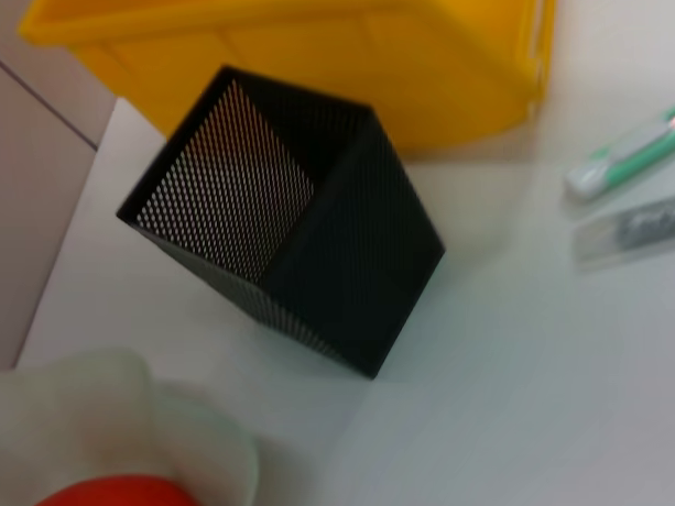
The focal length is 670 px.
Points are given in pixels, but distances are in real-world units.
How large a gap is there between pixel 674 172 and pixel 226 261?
0.647ft

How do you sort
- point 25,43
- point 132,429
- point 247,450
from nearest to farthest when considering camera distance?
point 247,450
point 132,429
point 25,43

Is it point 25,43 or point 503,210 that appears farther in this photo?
point 25,43

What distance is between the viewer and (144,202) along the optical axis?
0.254 m

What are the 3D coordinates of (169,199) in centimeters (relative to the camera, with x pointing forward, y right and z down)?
(26.2, -6.6, -2.1)

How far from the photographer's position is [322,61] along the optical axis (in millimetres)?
282

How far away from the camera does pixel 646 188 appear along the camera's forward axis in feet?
0.954

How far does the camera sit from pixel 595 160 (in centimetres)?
29.6

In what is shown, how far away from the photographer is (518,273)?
0.965 ft

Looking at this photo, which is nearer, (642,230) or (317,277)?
(317,277)

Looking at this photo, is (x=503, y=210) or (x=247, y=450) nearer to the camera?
(x=247, y=450)

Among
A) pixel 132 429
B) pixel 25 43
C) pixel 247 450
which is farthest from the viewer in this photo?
pixel 25 43

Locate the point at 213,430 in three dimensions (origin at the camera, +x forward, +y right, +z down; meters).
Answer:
(0.258, -0.048, 0.068)

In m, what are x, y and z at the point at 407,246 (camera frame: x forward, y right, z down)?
(0.277, 0.029, -0.003)

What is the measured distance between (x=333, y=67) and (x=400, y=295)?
101 millimetres

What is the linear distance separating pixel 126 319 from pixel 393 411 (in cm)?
16.0

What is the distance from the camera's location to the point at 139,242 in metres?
0.384

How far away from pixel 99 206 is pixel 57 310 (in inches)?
2.73

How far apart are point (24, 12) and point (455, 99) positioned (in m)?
0.247

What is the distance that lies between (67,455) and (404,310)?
0.528 ft

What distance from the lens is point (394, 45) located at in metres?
0.263

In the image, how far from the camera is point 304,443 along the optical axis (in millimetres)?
293

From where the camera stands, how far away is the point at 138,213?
252 millimetres
